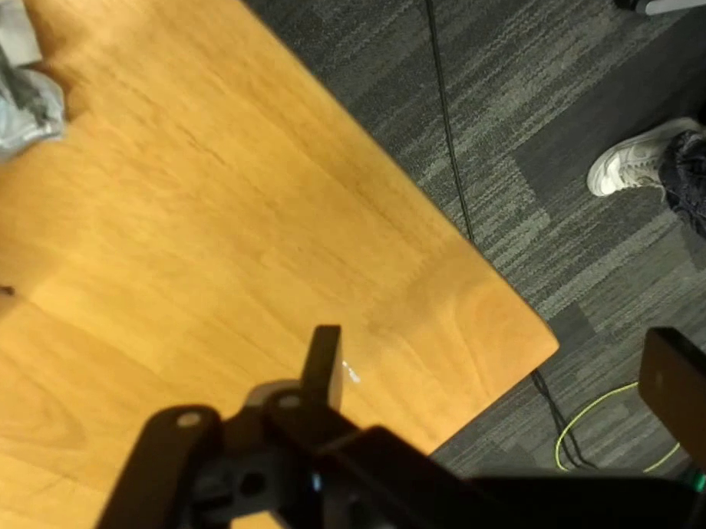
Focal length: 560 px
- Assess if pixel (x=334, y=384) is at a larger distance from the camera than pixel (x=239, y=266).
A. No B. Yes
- A.
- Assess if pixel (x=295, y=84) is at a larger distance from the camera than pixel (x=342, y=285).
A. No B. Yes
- A.
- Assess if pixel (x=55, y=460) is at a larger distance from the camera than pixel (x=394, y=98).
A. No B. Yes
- A.
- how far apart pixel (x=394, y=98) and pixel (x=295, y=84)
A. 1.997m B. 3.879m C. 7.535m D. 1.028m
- D.
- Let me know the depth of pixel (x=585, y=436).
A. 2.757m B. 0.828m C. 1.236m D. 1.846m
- D.
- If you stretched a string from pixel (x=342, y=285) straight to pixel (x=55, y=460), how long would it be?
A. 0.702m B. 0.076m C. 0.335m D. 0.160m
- D.
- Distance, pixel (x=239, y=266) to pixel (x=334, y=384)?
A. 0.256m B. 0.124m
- B.
